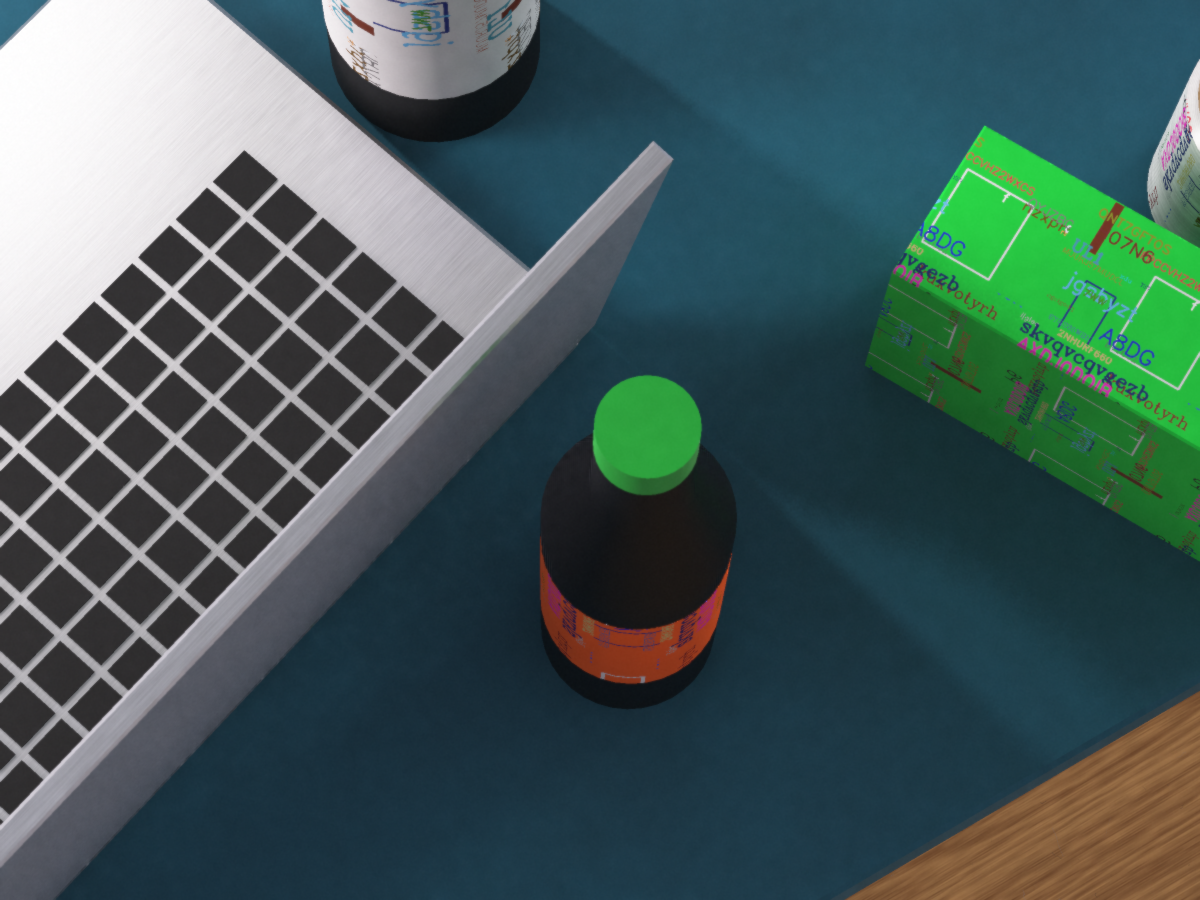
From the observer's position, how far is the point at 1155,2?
123.8 cm

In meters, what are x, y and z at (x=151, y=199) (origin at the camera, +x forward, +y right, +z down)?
(1.197, -0.158, -0.088)

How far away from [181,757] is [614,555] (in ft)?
0.658

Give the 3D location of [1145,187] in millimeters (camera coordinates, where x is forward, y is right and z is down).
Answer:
(1217, 195, -94)

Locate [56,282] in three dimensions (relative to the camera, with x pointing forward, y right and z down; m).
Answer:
(1.188, -0.190, -0.059)

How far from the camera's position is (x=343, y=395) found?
1.176 m

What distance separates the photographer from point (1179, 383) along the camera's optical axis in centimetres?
109.2

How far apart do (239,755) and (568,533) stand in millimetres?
194

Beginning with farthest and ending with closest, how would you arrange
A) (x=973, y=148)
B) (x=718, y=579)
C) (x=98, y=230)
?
(x=98, y=230), (x=973, y=148), (x=718, y=579)

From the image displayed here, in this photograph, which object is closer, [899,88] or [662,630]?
[662,630]

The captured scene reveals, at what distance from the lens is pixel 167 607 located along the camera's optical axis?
45.47 inches

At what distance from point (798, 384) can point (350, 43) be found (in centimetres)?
19.6

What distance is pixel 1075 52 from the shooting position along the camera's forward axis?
48.50 inches

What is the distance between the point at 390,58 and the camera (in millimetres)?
1151

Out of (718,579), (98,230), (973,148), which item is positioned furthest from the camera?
(98,230)

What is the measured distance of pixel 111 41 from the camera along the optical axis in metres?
1.214

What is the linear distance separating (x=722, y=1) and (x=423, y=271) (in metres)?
0.153

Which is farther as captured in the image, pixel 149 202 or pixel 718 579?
pixel 149 202

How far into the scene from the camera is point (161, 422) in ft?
3.851

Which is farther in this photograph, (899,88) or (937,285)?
(899,88)

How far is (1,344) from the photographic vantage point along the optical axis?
1.181 meters
